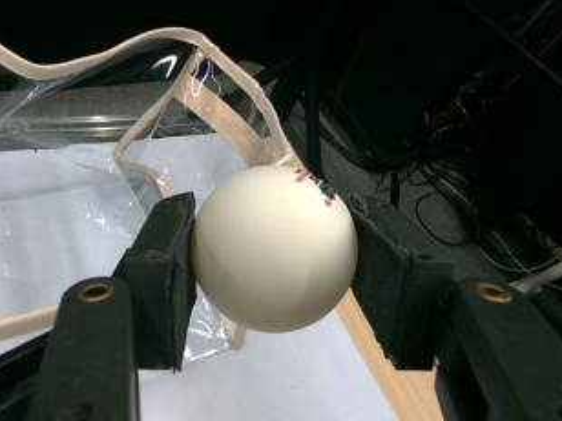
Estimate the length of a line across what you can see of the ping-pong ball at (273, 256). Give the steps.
True size ≈ 3.8 cm
Edges: (273, 166), (273, 330)
Apparent size = 330 - 166 = 164 px
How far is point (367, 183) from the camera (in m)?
1.576
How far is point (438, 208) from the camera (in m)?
1.589
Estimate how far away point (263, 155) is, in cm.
31.5
